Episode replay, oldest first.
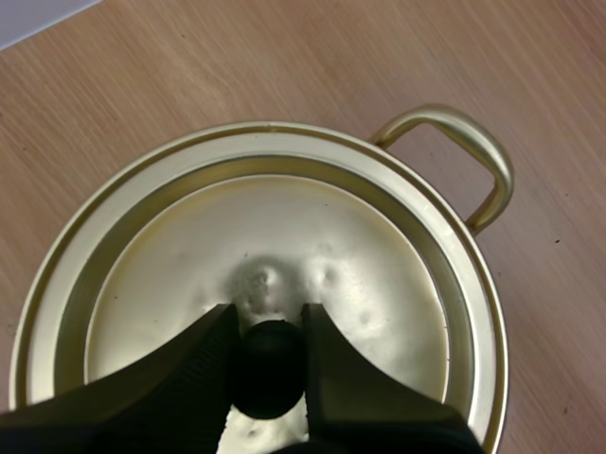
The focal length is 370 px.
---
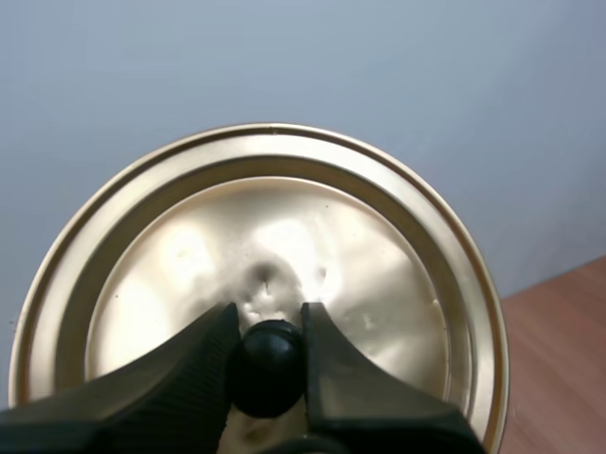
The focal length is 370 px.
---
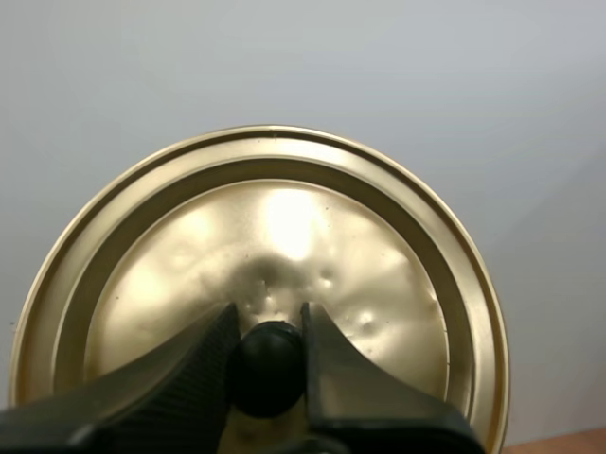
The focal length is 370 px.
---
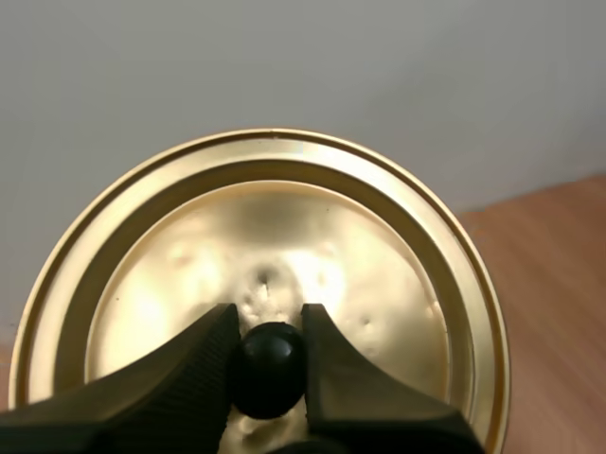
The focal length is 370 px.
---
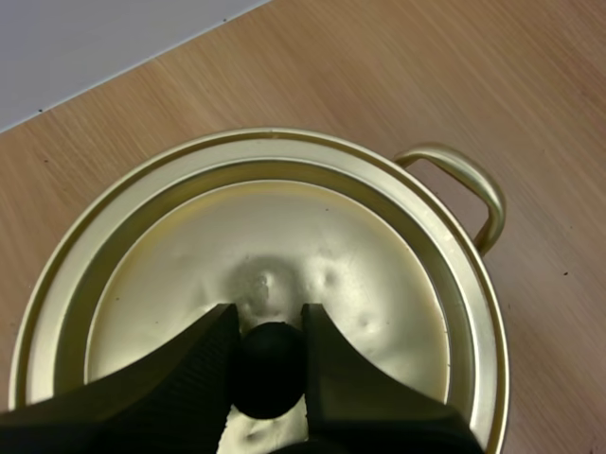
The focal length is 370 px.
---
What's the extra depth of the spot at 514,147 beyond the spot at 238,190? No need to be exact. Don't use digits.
four inches
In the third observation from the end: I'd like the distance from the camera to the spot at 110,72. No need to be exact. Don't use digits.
sixteen inches
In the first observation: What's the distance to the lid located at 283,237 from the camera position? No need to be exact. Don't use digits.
five inches
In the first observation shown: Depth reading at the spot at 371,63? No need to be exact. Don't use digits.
nine inches
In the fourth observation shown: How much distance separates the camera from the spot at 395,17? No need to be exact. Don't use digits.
thirteen inches
